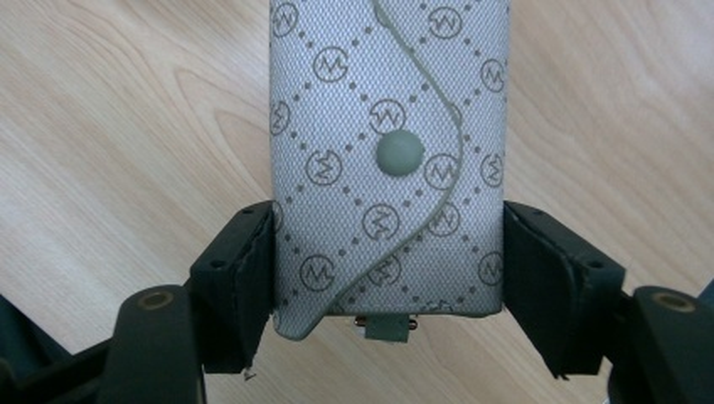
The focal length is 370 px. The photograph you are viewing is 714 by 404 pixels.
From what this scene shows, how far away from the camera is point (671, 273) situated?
21.4 cm

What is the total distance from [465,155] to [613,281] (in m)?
0.038

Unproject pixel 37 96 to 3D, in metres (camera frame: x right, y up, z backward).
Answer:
(-0.153, 0.050, -0.174)

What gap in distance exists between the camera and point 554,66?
0.667 ft

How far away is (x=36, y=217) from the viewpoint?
174 mm

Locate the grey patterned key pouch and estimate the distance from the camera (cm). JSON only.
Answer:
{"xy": [388, 160], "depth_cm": 8.2}

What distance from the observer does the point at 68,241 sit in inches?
6.92

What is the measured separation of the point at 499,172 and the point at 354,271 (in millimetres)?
42

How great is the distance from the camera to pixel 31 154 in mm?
174

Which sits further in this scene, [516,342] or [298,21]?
[516,342]

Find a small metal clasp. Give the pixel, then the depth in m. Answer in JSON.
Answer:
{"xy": [384, 325], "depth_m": 0.091}

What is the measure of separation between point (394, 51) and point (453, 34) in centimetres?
1.5

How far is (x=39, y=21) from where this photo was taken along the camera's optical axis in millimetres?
174

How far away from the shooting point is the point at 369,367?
0.191m

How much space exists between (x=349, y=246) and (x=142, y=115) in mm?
150

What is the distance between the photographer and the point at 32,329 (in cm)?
21.9

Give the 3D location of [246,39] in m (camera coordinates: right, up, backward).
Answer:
(-0.056, 0.082, -0.185)

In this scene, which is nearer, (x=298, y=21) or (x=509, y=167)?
(x=298, y=21)

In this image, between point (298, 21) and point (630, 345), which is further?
point (298, 21)
